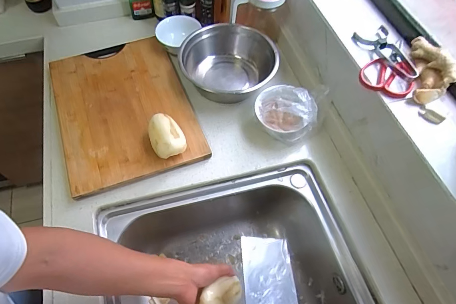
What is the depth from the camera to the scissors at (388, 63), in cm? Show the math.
Opposite edges: (384, 27), (384, 95)
True size parallel to the image plane ≈ 11.9 cm
Size in pixels = 95 − 27 = 68 px
Focal length ≈ 300 px
Distance from the camera = focal length × true size / size in pixels = 300 × 11.9 / 68 = 52.5 cm
